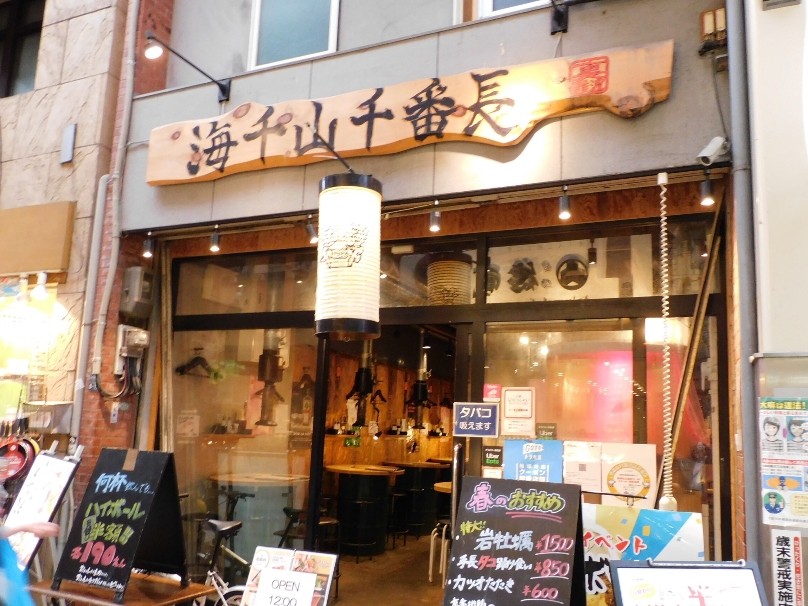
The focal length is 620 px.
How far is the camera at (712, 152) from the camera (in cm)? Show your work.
Edges: (725, 139), (701, 163)
Physical size ≈ 16.7 cm
Size in the image = sqrt((725 - 701)^2 + (163 - 139)^2) = 34 px
Distance from the camera = focal length * physical size / size in the image = 620 * 16.7 / 34 = 304.5 cm
